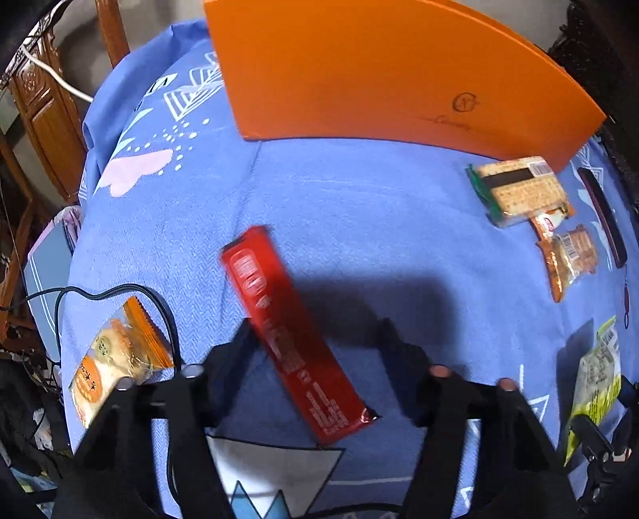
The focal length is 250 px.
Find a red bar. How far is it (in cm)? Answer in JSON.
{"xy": [290, 339], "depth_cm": 10.8}
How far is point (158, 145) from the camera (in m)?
0.17
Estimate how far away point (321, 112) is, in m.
0.14
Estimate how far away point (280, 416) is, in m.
0.11
